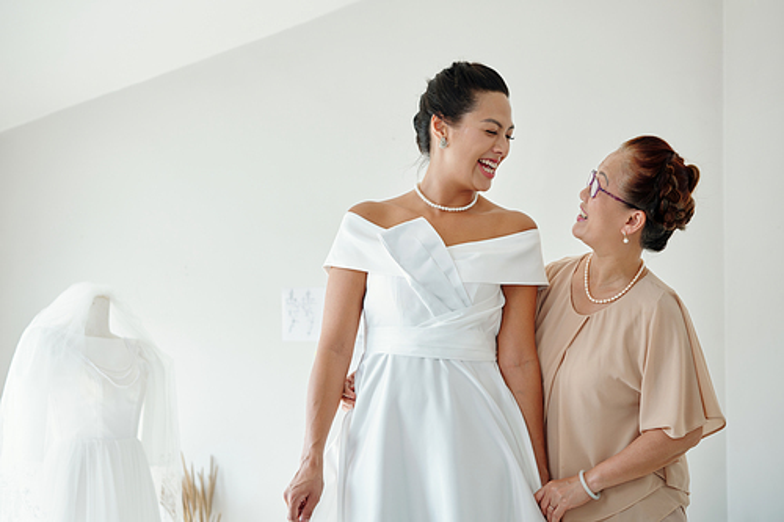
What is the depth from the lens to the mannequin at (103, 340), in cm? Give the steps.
Edge pixels: (94, 297), (123, 371)
Actual span across the view ≈ 33.6 cm
Span in pixels = √((123 − 94)² + (371 − 297)²) = 79 px
Focal length ≈ 680 px
Distance = focal length × actual span / span in pixels = 680 × 33.6 / 79 = 289.2 cm
